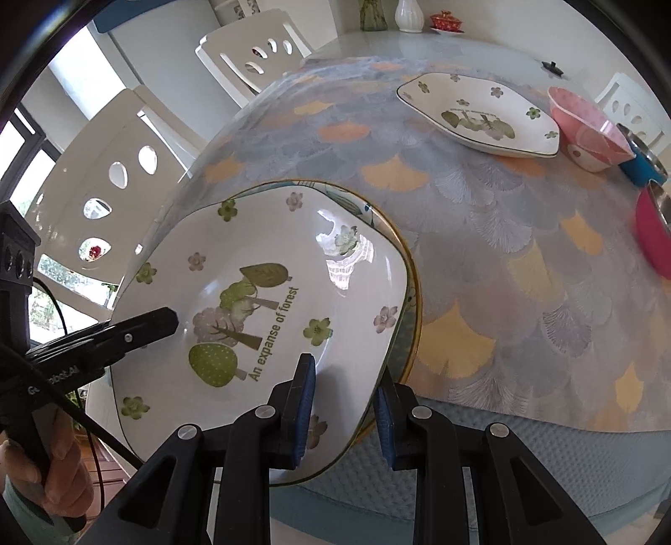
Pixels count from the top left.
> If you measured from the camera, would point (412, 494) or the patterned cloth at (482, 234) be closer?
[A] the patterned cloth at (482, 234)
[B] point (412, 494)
B
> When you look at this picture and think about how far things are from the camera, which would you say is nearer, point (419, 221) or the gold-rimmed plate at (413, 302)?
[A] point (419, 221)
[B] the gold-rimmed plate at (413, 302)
B
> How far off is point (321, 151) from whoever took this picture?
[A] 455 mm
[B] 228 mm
B
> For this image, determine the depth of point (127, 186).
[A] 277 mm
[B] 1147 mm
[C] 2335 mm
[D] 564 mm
A
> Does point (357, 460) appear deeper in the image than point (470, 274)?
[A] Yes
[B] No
B
